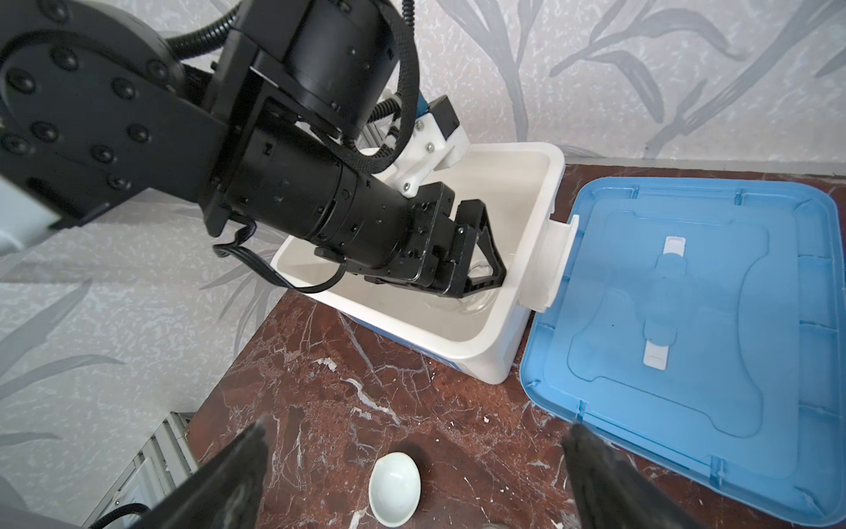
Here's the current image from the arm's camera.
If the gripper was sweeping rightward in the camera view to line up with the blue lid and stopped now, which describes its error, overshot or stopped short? stopped short
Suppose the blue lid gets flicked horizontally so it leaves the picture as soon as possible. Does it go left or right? right
